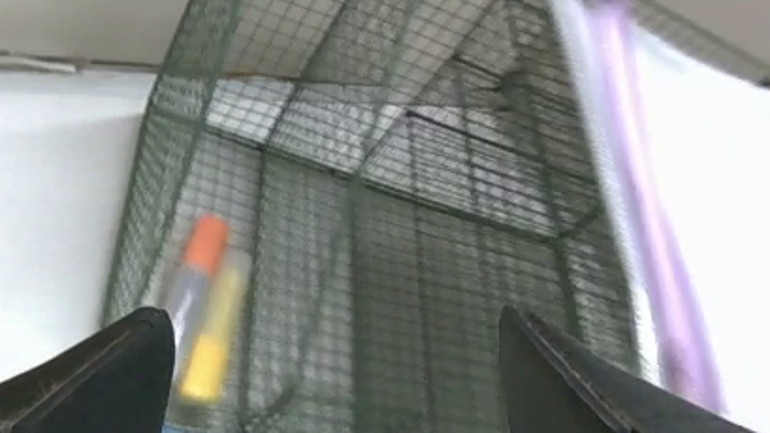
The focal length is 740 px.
Q1. To centre the yellow pen at pixel (206,366) in the photo, should the camera be panned left or right?
A1. Left.

Q2. If the gripper moved sideways into the yellow pen at pixel (206,366), which side of the gripper, left or right, would trail behind the contact, as the camera sees it?
A2. Right.

Q3. Relative to the purple zip at pixel (656,196), is the camera's pointing error a rightward one?
A3. No.

Q4. If the picture loses rows of pixels from its bottom, does the purple zip at pixel (656,196) outlast the yellow pen at pixel (206,366)?
A4. Yes.

